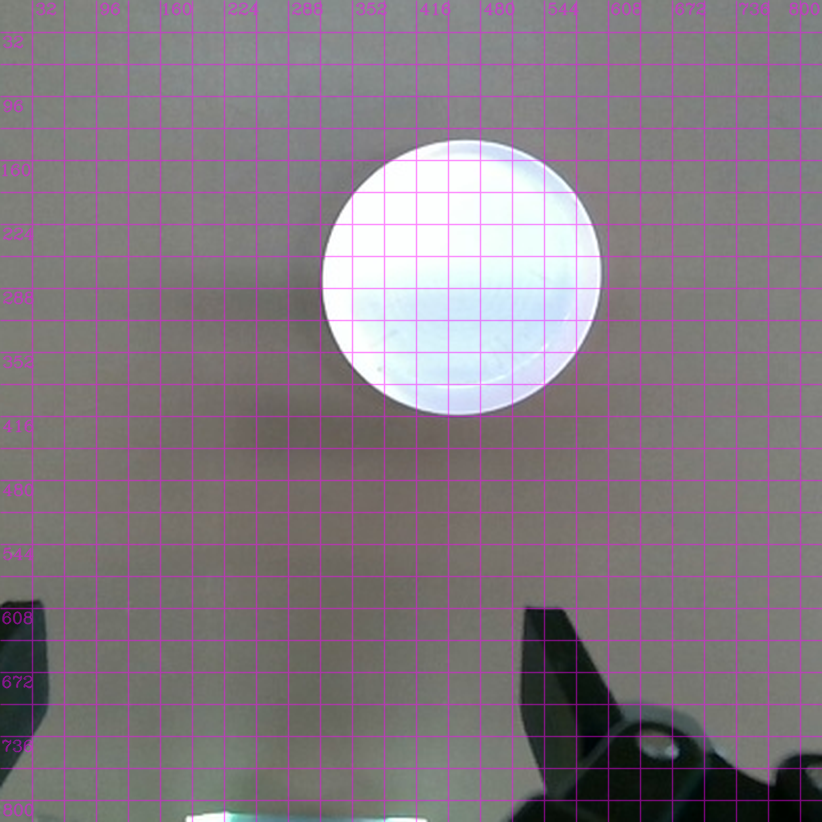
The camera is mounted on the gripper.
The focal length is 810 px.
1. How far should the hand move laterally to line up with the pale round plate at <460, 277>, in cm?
9.4cm right.
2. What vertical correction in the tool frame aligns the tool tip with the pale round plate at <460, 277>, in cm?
5.0cm up.
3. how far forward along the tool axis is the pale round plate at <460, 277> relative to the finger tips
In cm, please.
40.1cm.
